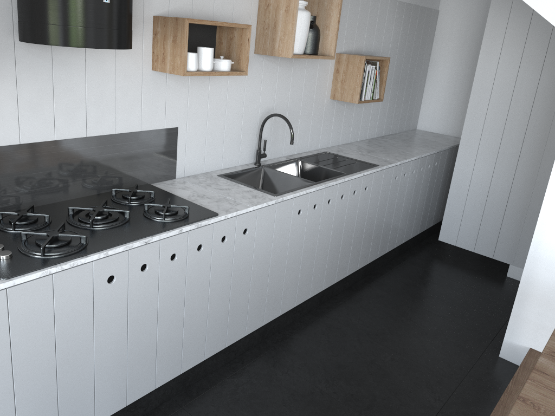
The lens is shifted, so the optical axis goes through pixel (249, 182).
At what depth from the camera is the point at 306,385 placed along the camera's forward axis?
2481 millimetres

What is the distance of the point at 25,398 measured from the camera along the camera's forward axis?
1.70 meters

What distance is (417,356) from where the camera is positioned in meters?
2.79

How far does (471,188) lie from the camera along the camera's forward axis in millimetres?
3973

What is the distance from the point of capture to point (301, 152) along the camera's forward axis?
3.60m

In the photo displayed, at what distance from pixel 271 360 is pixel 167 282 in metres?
0.93

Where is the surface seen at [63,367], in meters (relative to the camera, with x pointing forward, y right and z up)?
(1.78, -0.69, -0.69)

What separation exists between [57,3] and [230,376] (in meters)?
1.92

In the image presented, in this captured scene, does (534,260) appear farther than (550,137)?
No

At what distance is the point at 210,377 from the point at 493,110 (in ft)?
9.62

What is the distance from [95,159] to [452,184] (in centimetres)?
304

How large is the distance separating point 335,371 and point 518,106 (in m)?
2.48

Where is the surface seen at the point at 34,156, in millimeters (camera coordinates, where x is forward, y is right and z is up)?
(2078, -933, 111)

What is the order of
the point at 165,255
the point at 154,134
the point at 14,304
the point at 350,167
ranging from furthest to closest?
the point at 350,167, the point at 154,134, the point at 165,255, the point at 14,304

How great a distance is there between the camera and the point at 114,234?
1934 millimetres

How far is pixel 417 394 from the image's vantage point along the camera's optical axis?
2.49 m

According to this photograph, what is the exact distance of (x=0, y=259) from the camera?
166 centimetres

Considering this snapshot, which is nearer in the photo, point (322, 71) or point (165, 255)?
point (165, 255)

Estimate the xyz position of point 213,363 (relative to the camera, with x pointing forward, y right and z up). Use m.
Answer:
(2.50, -0.19, -0.94)

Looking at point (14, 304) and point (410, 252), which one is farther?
point (410, 252)

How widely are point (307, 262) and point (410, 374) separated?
835 mm

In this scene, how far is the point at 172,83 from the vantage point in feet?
8.29

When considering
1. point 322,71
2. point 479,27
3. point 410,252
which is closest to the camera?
point 322,71
